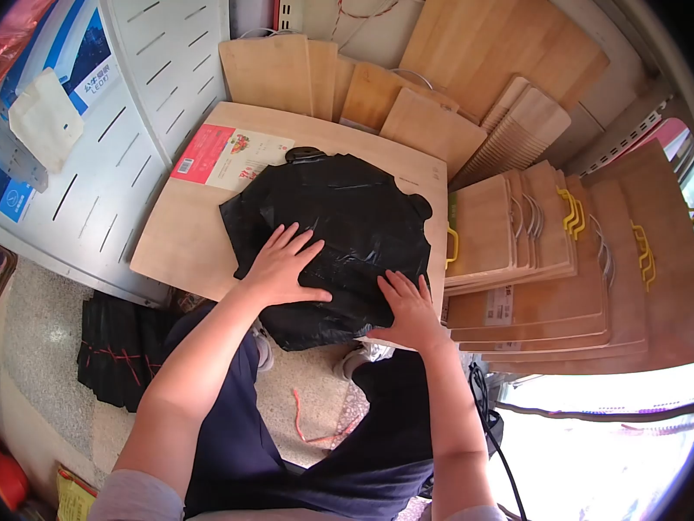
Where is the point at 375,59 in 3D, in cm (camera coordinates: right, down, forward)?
(8.6, -53.3, 55.9)

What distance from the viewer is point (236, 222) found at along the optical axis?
1.558 feet

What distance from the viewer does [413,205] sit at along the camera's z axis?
0.60 m

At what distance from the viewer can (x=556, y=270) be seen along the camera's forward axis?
453 millimetres

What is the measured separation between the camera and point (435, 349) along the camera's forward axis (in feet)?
1.17

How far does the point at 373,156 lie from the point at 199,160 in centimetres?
42.2

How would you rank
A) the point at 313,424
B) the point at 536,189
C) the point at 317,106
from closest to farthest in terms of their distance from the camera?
the point at 536,189 < the point at 317,106 < the point at 313,424

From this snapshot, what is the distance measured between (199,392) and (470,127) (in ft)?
2.58

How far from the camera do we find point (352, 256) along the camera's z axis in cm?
49.6

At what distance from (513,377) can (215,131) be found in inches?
46.68

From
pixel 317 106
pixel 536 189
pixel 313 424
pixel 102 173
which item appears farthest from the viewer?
pixel 313 424

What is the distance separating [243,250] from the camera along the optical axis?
0.46 metres

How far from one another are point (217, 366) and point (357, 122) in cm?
69.4

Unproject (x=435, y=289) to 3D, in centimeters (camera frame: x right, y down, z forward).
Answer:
(19.0, 6.2, 54.6)

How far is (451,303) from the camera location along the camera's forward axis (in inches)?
30.90

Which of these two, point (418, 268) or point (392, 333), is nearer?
point (392, 333)

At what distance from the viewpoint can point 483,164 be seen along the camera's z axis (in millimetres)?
700

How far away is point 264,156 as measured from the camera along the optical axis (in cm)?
56.1

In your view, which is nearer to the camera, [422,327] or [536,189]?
[422,327]

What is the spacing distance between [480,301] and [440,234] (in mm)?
268

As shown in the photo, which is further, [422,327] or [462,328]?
[462,328]

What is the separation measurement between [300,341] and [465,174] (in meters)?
0.69

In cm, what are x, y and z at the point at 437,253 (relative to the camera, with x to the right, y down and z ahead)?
(20.3, -1.7, 57.6)
